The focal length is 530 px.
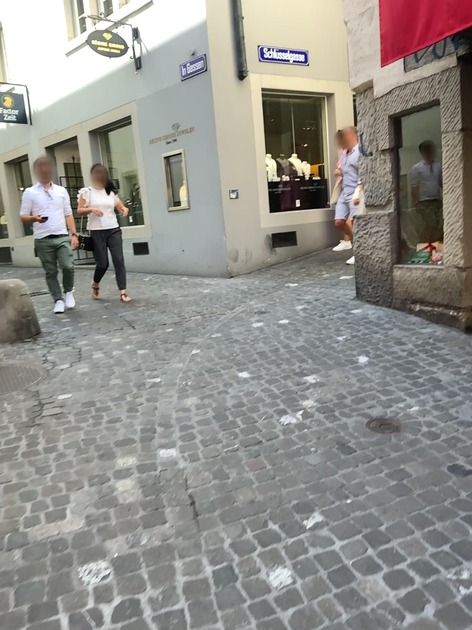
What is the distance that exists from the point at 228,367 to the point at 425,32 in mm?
2438

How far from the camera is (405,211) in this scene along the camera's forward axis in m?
4.80

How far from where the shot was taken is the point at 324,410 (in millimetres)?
2969

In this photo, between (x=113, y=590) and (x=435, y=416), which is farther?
(x=435, y=416)

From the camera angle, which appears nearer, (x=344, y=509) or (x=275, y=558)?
(x=275, y=558)

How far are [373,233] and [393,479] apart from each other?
297 centimetres

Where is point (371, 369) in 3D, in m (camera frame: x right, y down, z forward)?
(0.90, 0.38, 3.53)

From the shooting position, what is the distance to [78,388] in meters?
3.56

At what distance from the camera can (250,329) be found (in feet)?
15.2

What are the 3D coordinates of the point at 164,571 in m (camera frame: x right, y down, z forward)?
(-0.25, 0.89, 1.82)

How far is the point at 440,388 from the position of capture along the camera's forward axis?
315 cm

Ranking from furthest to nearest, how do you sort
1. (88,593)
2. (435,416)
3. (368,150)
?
(368,150) > (435,416) > (88,593)

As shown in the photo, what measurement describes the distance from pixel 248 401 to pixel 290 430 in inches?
18.4

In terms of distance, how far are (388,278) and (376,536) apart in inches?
126

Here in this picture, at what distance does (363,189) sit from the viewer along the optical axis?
4.80m

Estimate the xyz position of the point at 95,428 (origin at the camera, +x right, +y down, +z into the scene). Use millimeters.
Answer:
(-787, 641, 2928)

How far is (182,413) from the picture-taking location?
121 inches

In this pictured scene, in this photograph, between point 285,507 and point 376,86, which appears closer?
point 285,507

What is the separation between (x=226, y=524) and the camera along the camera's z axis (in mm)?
2055

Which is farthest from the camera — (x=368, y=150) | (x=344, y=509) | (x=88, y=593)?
(x=368, y=150)

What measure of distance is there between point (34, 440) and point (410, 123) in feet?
12.6

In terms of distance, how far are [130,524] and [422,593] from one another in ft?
3.61

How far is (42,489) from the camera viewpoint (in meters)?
2.34
